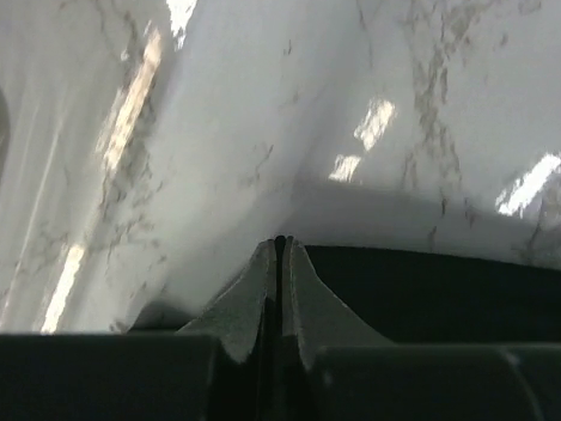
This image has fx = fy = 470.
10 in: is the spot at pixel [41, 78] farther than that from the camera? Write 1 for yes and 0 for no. 0
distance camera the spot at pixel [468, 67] Approximately 14.5 cm.
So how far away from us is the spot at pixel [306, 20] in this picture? Approximately 13.9 cm.
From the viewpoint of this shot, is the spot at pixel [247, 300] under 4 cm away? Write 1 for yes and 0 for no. 0
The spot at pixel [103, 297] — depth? Approximately 19.9 cm.
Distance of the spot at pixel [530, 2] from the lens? Approximately 13.4 cm.
